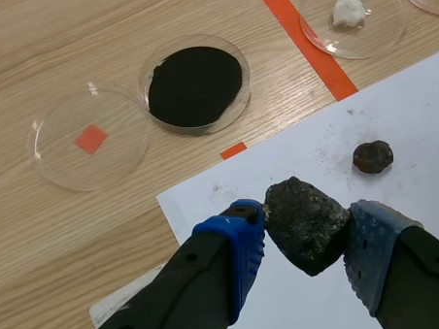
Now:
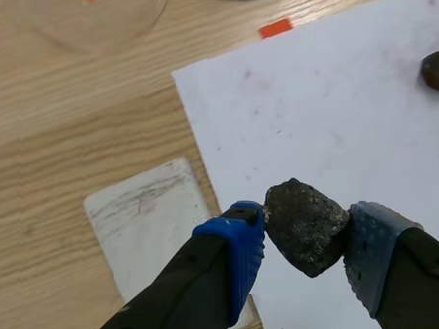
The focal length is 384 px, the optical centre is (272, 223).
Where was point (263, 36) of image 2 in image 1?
[225, 157]
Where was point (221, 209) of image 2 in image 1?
hidden
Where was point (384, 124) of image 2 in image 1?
hidden
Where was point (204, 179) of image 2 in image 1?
hidden
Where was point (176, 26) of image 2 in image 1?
[156, 162]
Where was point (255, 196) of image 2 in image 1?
hidden
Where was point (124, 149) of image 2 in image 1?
[122, 263]
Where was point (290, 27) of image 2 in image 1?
[245, 147]
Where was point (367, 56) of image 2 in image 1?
[309, 158]
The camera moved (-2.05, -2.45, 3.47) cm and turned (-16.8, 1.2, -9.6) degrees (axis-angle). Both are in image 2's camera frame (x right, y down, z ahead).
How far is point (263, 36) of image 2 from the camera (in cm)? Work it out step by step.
In image 1: (225, 157)
Lens distortion: small
With the camera's turn undone = (225, 157) rotated by (16.8, -1.2, 9.6) degrees = (235, 22)
Shift in x = 235 − 263 = -28 px
Pixels from centre = 235 − 272 = -37 px
Depth = (focal length × move right − pixels from centre × move ahead) / shift = (384 × (-2.05) − (-37) × 3.47) / (-28) = (-787.2 − (-128.39)) / (-28) = -658.81 / (-28) = 23.5 cm
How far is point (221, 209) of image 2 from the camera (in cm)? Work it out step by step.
In image 1: hidden, so can't triangulate
Estimated depth ≈ 22.3 cm
